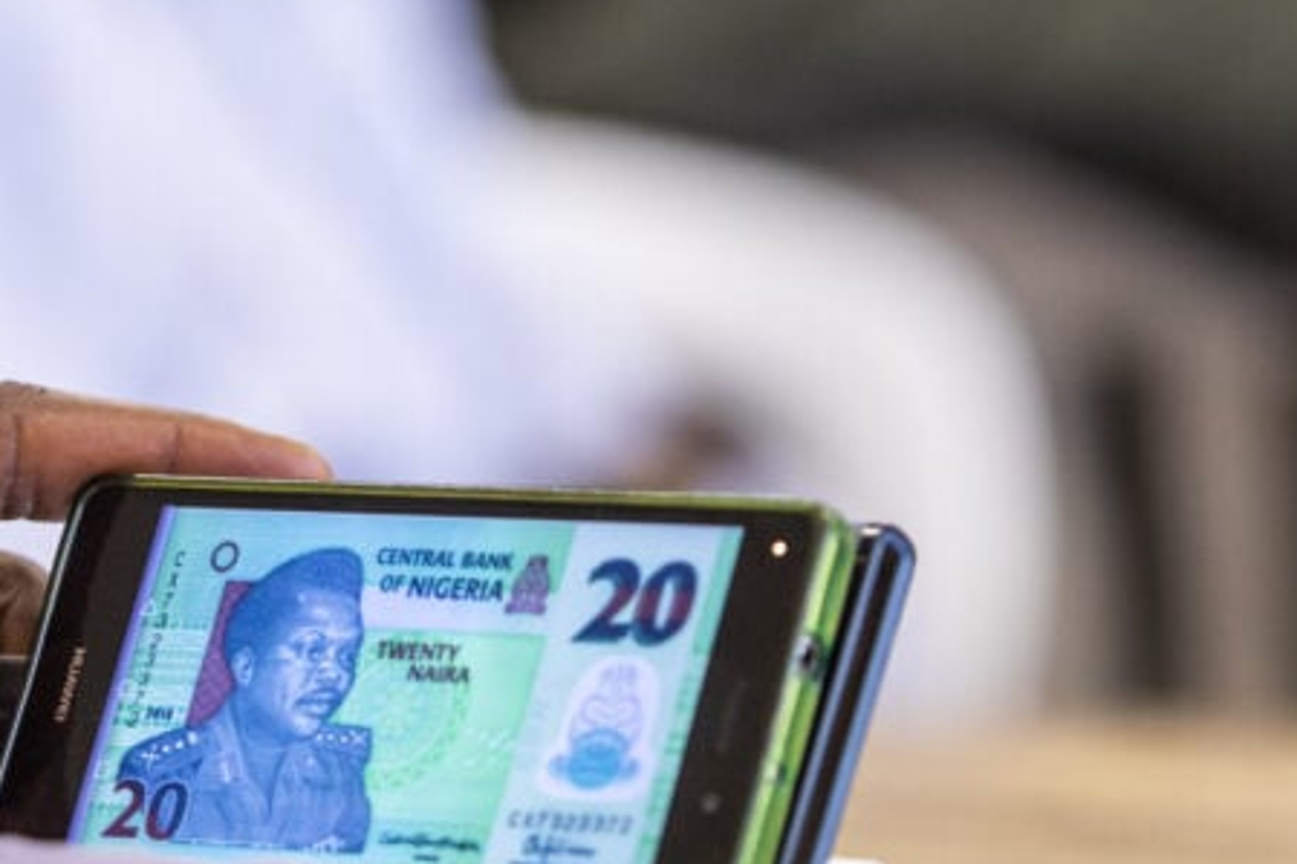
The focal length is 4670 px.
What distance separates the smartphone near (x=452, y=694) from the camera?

The depth is 78.1 cm.

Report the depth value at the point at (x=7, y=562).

The point at (x=7, y=562) sits about 87.7 cm away.

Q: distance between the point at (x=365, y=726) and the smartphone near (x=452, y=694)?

Looks like 1.7 cm.

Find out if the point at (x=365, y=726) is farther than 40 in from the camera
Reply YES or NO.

NO

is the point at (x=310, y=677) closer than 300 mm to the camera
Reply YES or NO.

NO

